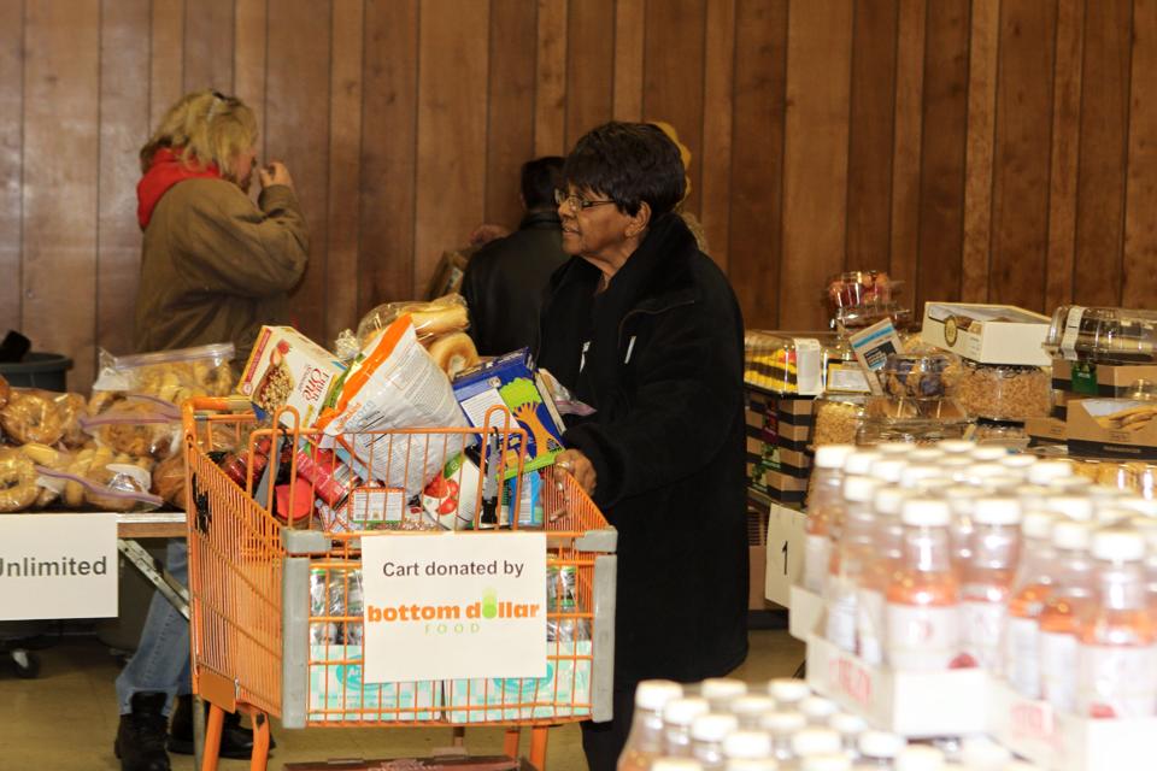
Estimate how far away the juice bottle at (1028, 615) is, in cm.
295.4
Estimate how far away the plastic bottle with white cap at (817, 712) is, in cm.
310.2
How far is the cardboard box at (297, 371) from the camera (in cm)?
412.2
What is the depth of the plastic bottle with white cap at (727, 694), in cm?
312.3
